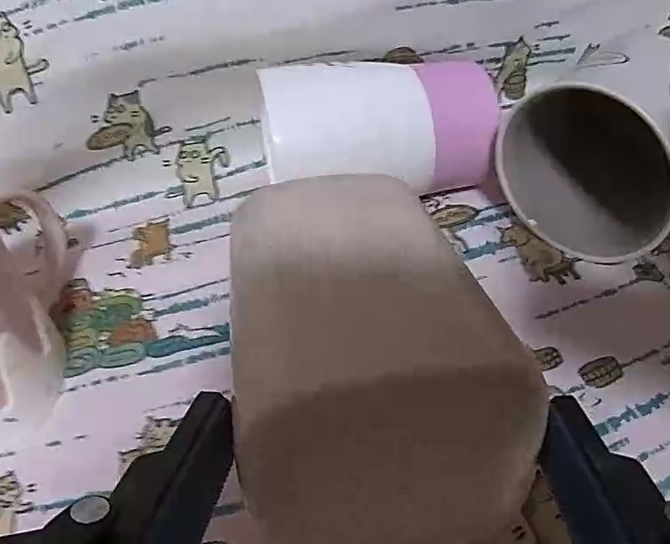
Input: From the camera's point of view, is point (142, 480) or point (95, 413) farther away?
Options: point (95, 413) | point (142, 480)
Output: point (95, 413)
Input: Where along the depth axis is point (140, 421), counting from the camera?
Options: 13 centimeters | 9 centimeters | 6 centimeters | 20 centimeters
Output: 20 centimeters
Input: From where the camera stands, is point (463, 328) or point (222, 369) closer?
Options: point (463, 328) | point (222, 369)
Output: point (463, 328)
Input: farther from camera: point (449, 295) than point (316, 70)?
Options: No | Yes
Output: No
